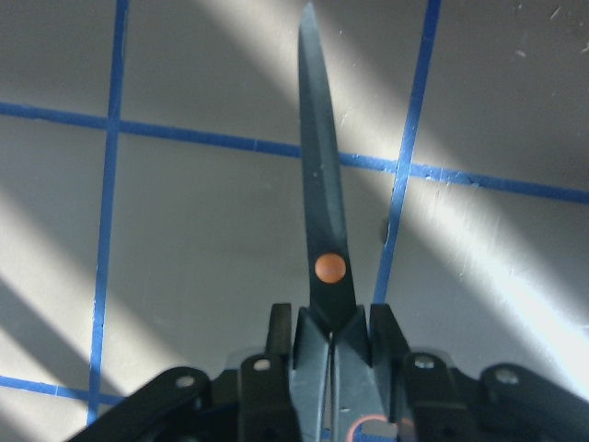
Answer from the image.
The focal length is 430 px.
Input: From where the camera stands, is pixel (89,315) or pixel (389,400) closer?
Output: pixel (389,400)
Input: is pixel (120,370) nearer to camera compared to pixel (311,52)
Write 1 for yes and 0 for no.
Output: 0
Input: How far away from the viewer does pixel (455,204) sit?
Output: 0.348 metres
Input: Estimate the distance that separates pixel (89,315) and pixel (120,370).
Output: 0.056 metres
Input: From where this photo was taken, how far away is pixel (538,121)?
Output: 0.335 metres
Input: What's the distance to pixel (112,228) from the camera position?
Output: 0.358 metres
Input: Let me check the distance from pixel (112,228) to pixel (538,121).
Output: 0.354 metres
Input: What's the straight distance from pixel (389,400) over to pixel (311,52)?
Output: 0.105 metres
